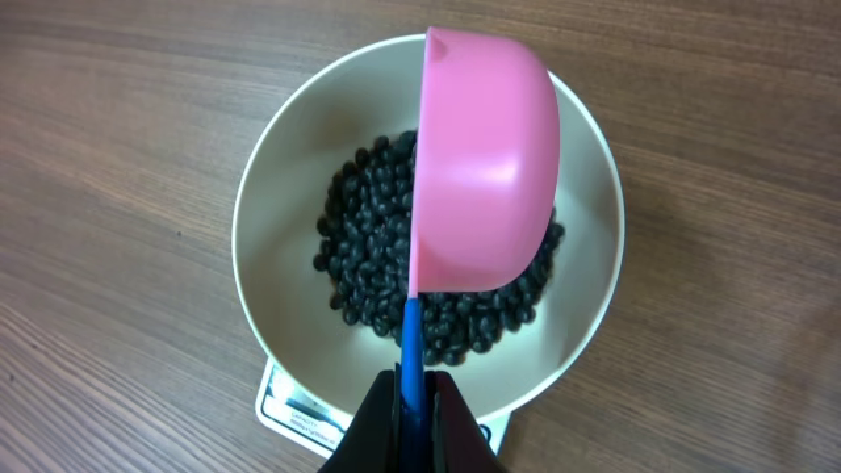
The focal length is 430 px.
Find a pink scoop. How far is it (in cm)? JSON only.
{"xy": [489, 130], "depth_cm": 10.0}
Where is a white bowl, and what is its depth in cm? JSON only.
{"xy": [355, 104], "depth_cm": 22.2}
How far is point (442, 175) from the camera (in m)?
0.100
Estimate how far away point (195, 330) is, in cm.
31.5
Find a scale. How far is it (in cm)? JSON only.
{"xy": [305, 421], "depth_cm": 26.6}
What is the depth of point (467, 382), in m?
0.196
